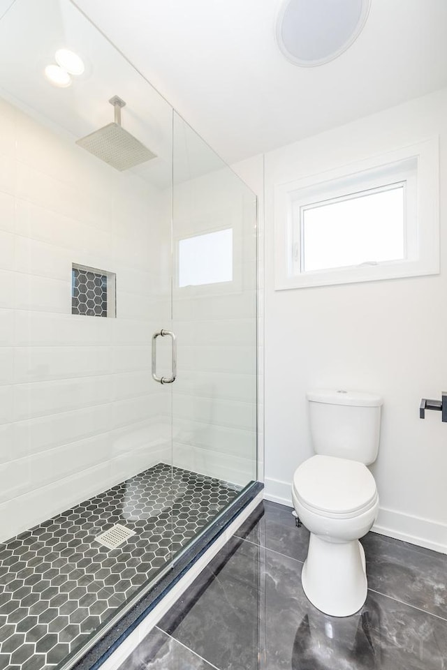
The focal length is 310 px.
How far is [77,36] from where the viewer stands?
4.09ft

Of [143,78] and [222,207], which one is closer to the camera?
[143,78]

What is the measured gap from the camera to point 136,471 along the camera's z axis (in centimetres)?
215

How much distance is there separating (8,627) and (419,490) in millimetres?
1858

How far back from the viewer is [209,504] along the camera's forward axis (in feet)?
5.82

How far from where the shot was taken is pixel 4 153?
1517 mm

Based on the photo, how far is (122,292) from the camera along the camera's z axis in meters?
2.17

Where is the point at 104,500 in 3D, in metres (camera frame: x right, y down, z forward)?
(-0.74, 1.03, 1.91)

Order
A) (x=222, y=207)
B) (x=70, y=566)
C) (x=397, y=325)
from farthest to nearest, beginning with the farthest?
(x=222, y=207)
(x=397, y=325)
(x=70, y=566)

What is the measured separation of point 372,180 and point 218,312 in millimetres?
1189

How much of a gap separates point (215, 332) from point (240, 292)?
32 centimetres

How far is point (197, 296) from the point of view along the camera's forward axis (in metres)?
1.85

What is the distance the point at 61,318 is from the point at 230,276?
3.46 ft

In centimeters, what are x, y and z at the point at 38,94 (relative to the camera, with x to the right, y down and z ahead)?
(-90, -117, 149)

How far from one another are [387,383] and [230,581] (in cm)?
123

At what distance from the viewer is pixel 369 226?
1825 millimetres

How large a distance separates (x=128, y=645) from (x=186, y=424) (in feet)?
3.27

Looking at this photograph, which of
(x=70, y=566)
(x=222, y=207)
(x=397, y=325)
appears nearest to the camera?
(x=70, y=566)

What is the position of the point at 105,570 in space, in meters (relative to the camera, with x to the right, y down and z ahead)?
(-0.52, 1.03, 1.34)

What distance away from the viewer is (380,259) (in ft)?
5.83

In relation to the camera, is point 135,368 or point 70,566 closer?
point 70,566

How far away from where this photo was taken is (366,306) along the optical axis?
5.69 feet
